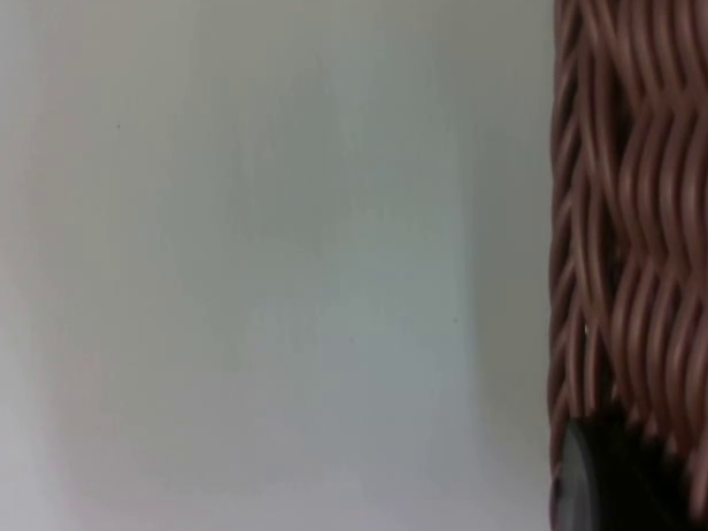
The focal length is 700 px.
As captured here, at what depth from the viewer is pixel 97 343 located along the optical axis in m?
0.210

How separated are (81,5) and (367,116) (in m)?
0.091

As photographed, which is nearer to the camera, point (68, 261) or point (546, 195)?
point (68, 261)

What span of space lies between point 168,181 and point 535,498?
7.62 inches

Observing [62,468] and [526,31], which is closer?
[62,468]

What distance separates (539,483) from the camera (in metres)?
0.290

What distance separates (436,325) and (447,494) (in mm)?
68

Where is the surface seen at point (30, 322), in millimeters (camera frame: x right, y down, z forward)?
(-91, 16, 202)

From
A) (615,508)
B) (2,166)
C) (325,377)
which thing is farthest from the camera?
(325,377)

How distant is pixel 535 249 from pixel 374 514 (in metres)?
0.116

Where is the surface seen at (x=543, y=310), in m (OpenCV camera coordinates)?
(0.075, 0.018, 0.278)

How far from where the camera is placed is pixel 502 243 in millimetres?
265

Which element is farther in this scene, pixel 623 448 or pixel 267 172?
pixel 267 172

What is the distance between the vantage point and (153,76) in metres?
0.207

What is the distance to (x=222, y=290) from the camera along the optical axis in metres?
0.223

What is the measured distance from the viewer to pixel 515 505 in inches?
11.26

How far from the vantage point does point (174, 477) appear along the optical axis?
0.740 feet

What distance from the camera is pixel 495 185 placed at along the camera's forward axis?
0.853 feet

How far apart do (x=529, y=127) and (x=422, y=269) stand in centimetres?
6.7

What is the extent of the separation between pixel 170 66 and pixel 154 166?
29mm

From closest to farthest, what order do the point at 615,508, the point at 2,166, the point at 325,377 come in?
the point at 615,508 < the point at 2,166 < the point at 325,377

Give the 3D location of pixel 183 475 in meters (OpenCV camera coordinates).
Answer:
(-0.055, 0.067, 0.227)

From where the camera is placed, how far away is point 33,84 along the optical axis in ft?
0.639
